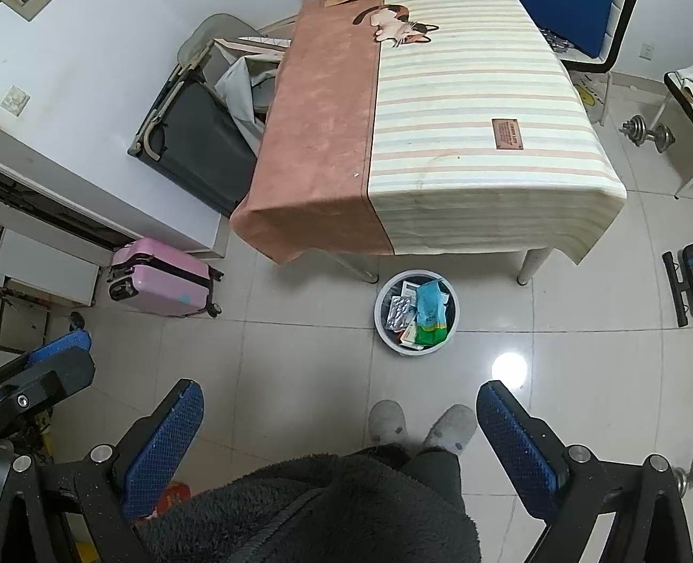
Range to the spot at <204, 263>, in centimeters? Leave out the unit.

140.1

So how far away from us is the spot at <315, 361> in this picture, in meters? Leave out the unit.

1.230

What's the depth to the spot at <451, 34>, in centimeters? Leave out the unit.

58.5

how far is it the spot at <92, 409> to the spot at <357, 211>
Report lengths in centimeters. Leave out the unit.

226.2

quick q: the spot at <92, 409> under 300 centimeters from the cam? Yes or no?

yes

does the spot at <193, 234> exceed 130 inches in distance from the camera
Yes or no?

no

